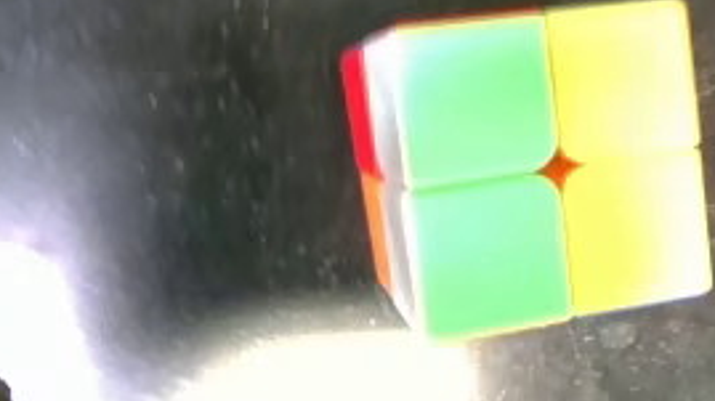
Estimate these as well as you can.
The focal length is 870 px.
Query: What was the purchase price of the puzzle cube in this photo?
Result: The purchase price of the puzzle cube cannot be determined from the photo.
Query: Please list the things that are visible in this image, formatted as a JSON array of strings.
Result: ["puzzle cube", "dark surface", "bright patches of light"]
Query: Determine whether the cube at (535,168) is positioned at a distance of less than 7 inches from the camera. (yes/no)
Result: Yes
Query: Please determine how far apart the cube at (535,168) and the spot at (211,232) are. Answer in inches.
Result: 2.9 inches
Query: In this photo, does the spot at (697,160) lie less than 3.1 inches from the point the shot was taken from? (yes/no)
Result: No
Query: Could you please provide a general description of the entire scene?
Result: A multicoloured puzzle cube is seen against a dark, speckled surface, with green and yellow squares on the side facing the camera. Very bright patches of light appear along the left and lower parts of the image, and the picture is somewhat blurry.
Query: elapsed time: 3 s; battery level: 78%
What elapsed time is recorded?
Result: 3 seconds.
Query: Can you tell how far the spot at (617,144) is from the camera in inches?
Result: 5.5 inches
